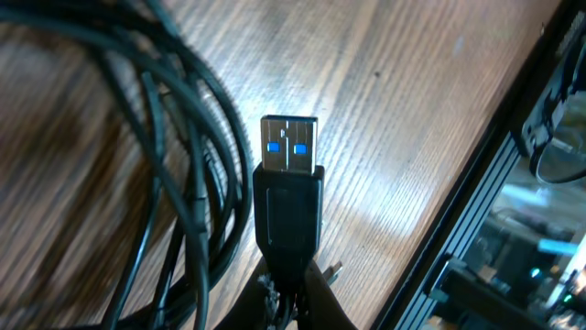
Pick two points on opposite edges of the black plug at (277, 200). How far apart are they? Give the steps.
Physical span ≈ 1.8 cm
Opposite edges: (253, 199), (321, 203)
Span in the image = √((321 − 253)² + (203 − 199)²) = 68 px
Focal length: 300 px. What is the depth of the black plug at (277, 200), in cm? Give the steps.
Depth = focal length × physical span ÷ span in the image = 300 × 1.8 ÷ 68 = 7.9 cm
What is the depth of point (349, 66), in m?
0.169
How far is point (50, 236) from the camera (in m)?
0.113
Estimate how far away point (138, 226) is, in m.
0.131
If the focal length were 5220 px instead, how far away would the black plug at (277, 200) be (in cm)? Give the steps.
Depth = focal length × physical span ÷ span in the image = 5220 × 1.8 ÷ 68 = 138.2 cm
